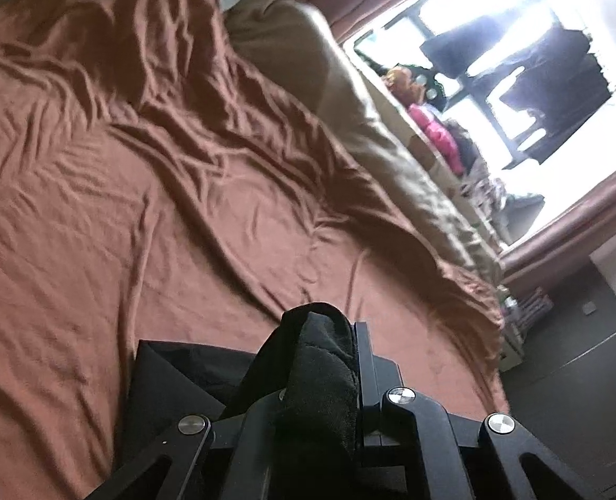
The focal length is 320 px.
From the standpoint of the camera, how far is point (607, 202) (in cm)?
123.2

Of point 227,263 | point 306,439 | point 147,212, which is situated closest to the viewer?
point 306,439

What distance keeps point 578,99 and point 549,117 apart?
24.9 centimetres

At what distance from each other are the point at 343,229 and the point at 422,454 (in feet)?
2.145

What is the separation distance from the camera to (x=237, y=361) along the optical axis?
1.001ft

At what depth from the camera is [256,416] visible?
0.252 feet

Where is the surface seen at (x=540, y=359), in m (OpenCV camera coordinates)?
(1.357, 0.665, 1.479)

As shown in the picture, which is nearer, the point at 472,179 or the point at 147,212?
the point at 147,212

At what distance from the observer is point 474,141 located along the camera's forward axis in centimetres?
156.7

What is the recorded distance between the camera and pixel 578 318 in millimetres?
1400

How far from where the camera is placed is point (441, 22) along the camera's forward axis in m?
1.630

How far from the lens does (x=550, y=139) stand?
1.491 metres

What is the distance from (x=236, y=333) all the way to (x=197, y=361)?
0.087 metres

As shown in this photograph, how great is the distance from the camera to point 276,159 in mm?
636

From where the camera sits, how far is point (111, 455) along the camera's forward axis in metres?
0.178

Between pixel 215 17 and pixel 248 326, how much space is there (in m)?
0.624

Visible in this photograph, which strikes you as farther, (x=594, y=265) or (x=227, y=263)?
(x=594, y=265)

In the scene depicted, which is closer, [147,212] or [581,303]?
[147,212]

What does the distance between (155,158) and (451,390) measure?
75.3 centimetres

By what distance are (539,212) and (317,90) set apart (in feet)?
5.646

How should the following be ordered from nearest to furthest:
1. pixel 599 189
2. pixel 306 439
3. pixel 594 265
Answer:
pixel 306 439, pixel 599 189, pixel 594 265

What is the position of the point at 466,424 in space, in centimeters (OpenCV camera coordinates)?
(4.0, 4.6, 6.8)

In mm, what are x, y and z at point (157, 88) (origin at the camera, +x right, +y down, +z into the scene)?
(-265, -271, 461)
